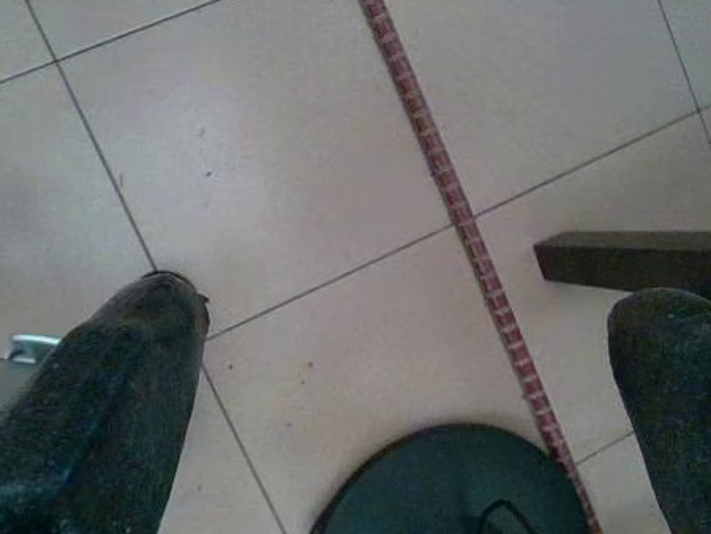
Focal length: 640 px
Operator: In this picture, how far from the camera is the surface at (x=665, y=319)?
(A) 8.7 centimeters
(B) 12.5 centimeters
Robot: A
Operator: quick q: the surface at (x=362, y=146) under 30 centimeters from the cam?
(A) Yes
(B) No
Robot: B
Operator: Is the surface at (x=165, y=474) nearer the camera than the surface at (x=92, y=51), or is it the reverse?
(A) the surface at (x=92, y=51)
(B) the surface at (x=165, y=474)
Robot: B
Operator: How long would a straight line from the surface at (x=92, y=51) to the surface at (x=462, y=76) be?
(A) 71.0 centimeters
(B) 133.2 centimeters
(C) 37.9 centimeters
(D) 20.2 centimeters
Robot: C
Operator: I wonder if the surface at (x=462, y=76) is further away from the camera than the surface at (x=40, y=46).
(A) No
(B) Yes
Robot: B
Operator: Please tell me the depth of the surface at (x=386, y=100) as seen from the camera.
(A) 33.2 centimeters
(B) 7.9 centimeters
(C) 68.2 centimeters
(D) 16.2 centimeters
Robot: C
